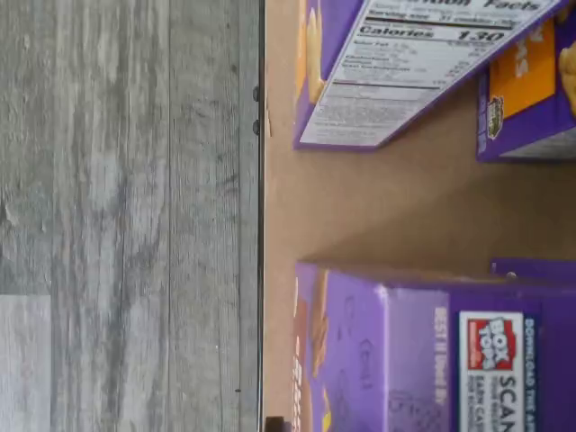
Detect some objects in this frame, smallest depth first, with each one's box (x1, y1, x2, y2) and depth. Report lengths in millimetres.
- purple cracker box: [292, 264, 576, 432]; 114 mm
- purple cracker box: [294, 0, 567, 149]; 166 mm
- purple cracker box: [490, 257, 576, 284]; 243 mm
- purple cracker box: [477, 11, 576, 162]; 254 mm

